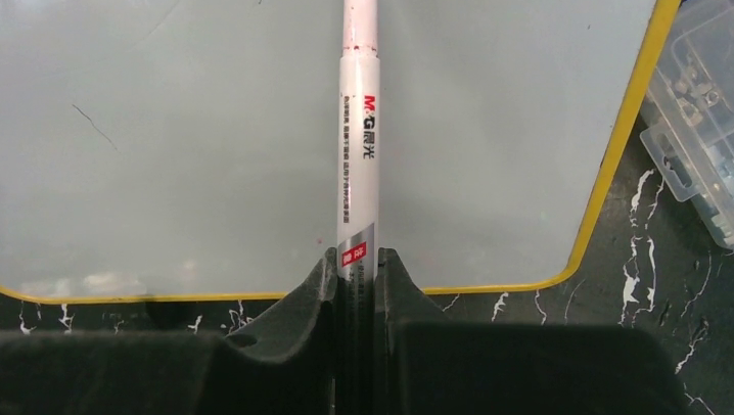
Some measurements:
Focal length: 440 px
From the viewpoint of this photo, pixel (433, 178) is 17 centimeters away.
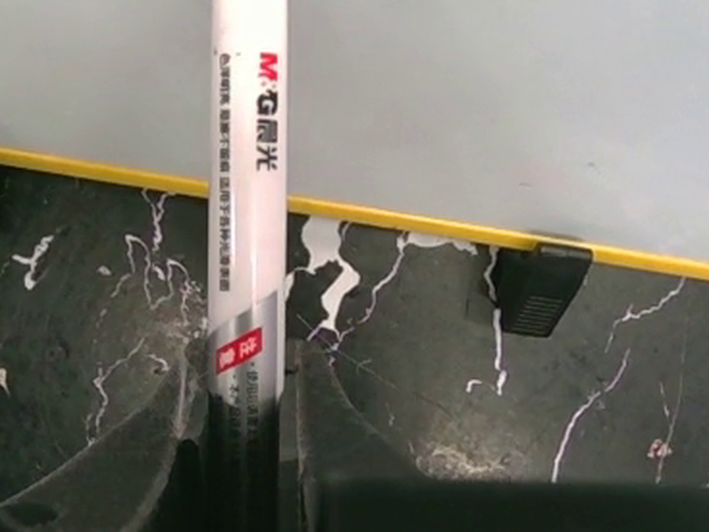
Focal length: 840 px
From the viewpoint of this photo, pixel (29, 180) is 22 centimeters away.
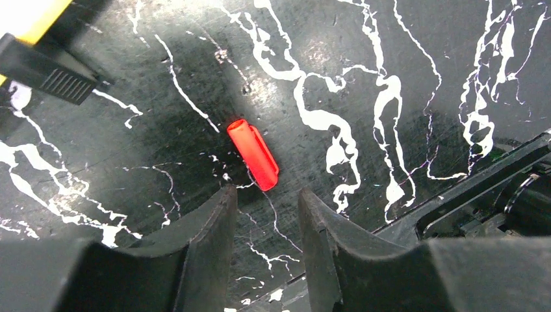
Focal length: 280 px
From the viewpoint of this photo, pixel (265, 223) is 18 centimeters away.
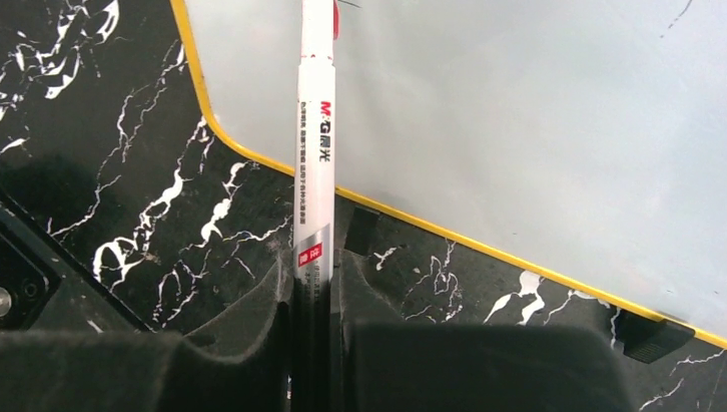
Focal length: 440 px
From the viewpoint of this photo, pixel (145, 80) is 26 centimeters away.
